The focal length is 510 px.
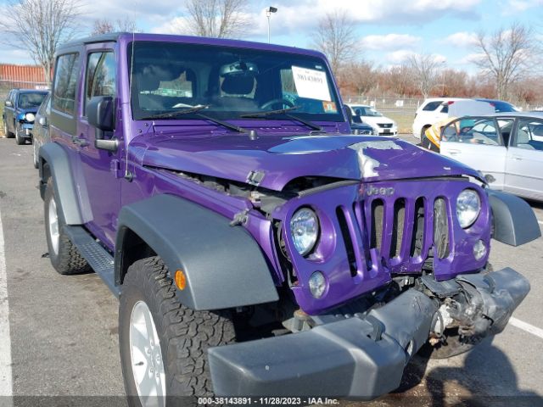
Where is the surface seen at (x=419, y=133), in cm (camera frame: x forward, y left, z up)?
(1889, -552, 261)

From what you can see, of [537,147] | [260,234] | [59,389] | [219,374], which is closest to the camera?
[219,374]

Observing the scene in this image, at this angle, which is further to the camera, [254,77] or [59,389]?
[254,77]

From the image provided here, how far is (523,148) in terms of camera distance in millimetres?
8242

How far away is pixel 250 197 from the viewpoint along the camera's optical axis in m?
2.33

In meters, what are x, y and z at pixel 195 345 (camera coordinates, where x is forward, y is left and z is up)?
(2.12, 0.32, -0.60)

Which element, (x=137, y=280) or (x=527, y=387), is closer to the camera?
(x=137, y=280)

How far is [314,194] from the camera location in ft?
7.25

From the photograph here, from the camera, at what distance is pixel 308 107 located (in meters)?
3.90

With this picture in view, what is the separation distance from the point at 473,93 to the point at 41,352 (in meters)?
51.7

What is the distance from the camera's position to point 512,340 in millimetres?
3820

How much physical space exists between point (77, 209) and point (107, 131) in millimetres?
1025

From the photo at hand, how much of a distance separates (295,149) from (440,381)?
6.02 ft

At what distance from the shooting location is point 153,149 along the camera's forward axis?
2.98m

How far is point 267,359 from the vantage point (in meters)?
1.80

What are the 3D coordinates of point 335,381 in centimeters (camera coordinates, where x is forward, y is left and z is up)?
(184, -23, -64)

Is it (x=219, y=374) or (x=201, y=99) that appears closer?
(x=219, y=374)

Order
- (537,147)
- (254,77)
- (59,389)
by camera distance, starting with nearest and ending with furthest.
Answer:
(59,389) < (254,77) < (537,147)

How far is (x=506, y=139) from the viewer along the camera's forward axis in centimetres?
850

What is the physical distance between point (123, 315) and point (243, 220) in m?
0.96

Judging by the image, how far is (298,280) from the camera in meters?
2.12

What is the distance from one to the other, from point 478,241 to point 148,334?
70.2 inches

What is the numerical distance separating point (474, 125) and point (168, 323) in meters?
8.26
